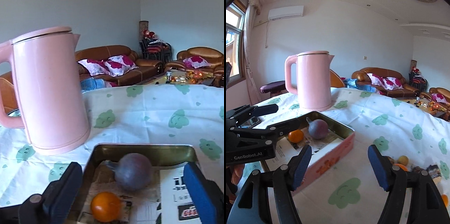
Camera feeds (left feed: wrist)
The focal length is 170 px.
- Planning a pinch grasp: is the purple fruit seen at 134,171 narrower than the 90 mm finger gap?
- Yes.
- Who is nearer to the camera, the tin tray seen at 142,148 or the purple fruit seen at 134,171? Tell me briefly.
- Closer: the purple fruit
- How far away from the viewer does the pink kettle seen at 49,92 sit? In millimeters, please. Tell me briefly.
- 260 mm.
